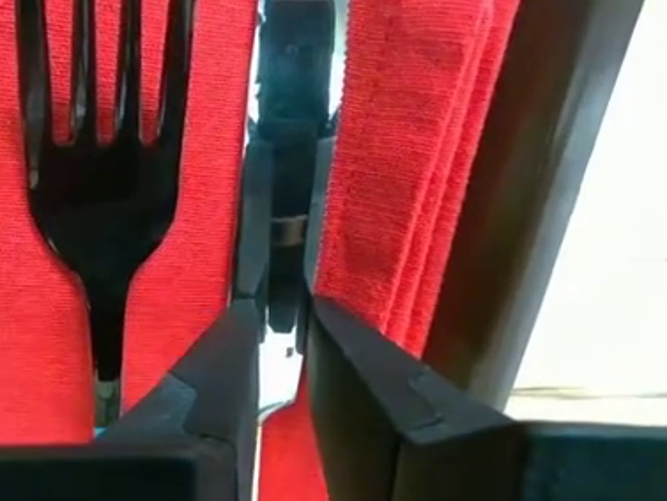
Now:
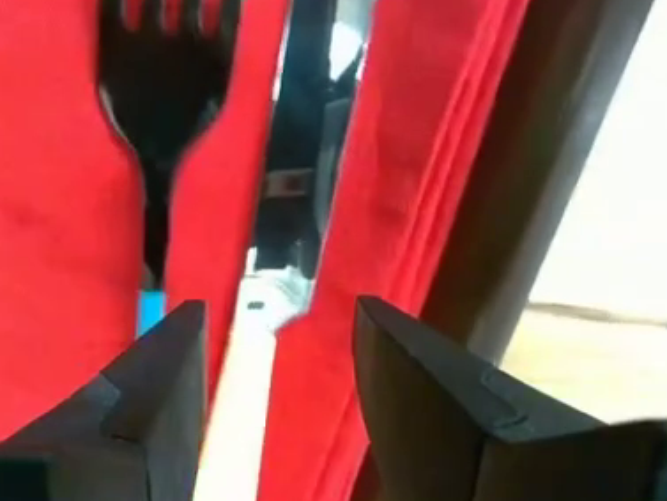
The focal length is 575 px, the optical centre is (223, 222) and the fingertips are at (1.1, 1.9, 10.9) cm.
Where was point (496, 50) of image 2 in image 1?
[462, 145]
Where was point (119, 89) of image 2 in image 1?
[55, 209]
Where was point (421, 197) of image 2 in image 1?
[394, 301]
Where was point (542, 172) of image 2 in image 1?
[514, 264]
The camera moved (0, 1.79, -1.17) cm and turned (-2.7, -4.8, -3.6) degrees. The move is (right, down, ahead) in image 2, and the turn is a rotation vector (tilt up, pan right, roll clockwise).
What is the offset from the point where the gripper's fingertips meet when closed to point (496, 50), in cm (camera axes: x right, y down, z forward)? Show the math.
In image 1: (462, 145)
Lens distortion: small
With the camera's turn undone = (462, 145) rotated by (2.7, 4.8, 3.6) degrees = (528, 131)
Parallax in y = 131 - 50 = 81 px
Pixels from centre = 131 - 222 = -91 px
Depth = (focal length * move down - pixels from centre * move ahead) / parallax = (575 * 1.79 - (-91) * (-1.17)) / 81 = (1029.25 - 106.47) / 81 = 922.78 / 81 = 11.4 cm
Right of the camera = (x - centre x) * depth / focal length = (496 - 223) * 11.4 / 575 = 5.4 cm
Down from the camera = (y - centre y) * depth / focal length = (50 - 222) * 11.4 / 575 = -3.4 cm
Offset = (right, down, depth) - fingertips = (5.4, -3.4, 11.4) - (1.1, 1.9, 10.9) = (4.3, -5.3, 0.5) cm
Would the fingertips close on that exact spot? no
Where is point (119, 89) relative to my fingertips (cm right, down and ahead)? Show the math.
In image 1: (55, 209)
Lens distortion: small
With the camera's turn undone = (55, 209) rotated by (2.7, 4.8, 3.6) degrees = (108, 174)
Parallax in y = 174 - 89 = 85 px
Pixels from centre = 174 - 222 = -48 px
Depth = (focal length * move down - pixels from centre * move ahead) / parallax = (575 * 1.79 - (-48) * (-1.17)) / 85 = (1029.25 - 56.16) / 85 = 973.09 / 85 = 11.4 cm
Right of the camera = (x - centre x) * depth / focal length = (119 - 223) * 11.4 / 575 = -2.1 cm
Down from the camera = (y - centre y) * depth / focal length = (89 - 222) * 11.4 / 575 = -2.6 cm
Offset = (right, down, depth) - fingertips = (-2.1, -2.6, 11.4) - (1.1, 1.9, 10.9) = (-3.2, -4.5, 0.5) cm
Would the fingertips close on that exact spot? no
